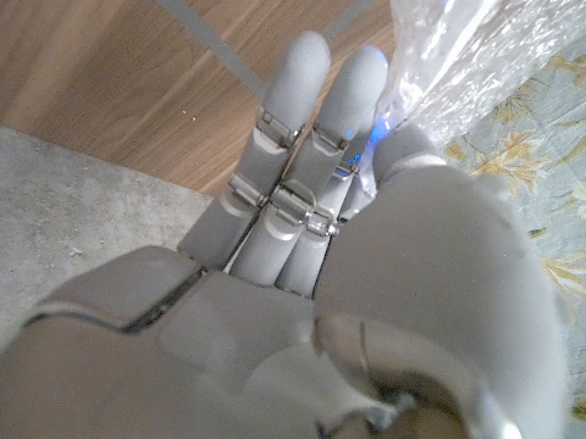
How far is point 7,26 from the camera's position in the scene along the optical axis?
0.813 feet

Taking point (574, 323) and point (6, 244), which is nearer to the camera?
point (6, 244)

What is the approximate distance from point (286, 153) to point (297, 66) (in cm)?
2.4

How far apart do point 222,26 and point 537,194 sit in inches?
20.42

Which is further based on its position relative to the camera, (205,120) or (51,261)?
(205,120)

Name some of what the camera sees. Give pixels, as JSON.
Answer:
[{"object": "sheet", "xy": [484, 50]}]

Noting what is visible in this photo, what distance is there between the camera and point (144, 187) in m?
0.437

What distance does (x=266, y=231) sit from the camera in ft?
0.313

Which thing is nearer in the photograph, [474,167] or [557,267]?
[557,267]

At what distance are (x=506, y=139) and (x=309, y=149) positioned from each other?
1.731ft

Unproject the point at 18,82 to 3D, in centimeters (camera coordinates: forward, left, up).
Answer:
(28.4, 26.8, 12.4)

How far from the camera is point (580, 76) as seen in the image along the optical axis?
41.5 centimetres

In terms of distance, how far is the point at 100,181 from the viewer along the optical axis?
380 millimetres

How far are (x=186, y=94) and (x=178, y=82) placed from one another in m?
0.018

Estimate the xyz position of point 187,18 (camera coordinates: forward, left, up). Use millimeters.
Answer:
(290, 107, 189)

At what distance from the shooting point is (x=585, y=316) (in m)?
0.383

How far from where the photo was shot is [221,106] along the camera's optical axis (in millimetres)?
392

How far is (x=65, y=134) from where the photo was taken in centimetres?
34.6
